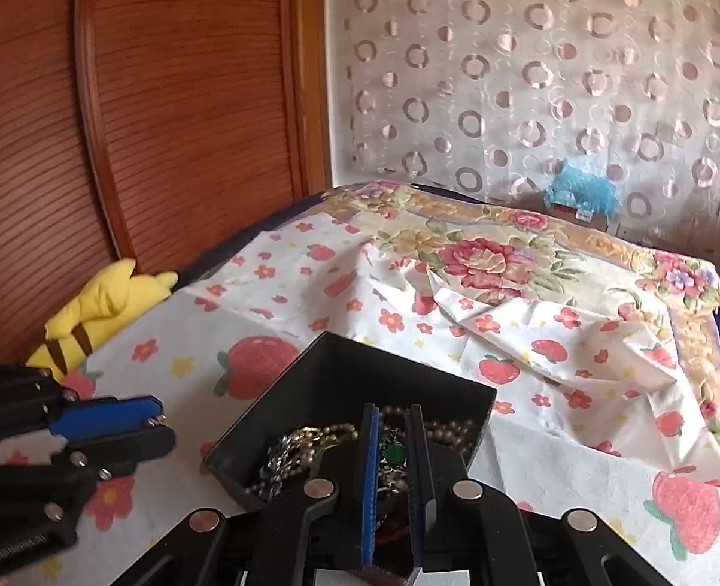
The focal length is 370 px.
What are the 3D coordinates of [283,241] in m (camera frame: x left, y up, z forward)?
(0.214, 0.146, 1.011)

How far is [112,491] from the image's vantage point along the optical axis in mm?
213

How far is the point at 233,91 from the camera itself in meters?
0.955

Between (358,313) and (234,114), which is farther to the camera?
(234,114)

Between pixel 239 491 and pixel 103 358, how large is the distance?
29.5cm

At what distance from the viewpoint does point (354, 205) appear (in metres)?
1.250

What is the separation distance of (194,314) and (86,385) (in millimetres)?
155

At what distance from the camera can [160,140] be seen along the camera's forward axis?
2.645ft

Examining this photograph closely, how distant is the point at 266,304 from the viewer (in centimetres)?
75.8

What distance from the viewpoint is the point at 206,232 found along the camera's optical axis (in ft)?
3.386

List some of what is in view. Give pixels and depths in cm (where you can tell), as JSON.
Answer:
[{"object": "black open box", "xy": [441, 382], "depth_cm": 22.2}, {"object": "yellow plush toy", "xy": [95, 311], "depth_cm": 53.5}, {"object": "green-stone earring", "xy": [395, 454]}]

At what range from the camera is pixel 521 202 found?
1.852 meters

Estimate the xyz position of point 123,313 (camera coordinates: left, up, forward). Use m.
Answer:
(0.428, -0.027, 0.567)

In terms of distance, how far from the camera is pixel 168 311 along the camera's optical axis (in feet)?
1.341

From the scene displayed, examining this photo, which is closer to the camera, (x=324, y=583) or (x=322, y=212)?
(x=324, y=583)

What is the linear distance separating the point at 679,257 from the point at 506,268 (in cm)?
67.6

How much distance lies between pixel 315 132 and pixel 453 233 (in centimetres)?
135.0

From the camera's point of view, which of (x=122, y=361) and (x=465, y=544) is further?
(x=122, y=361)
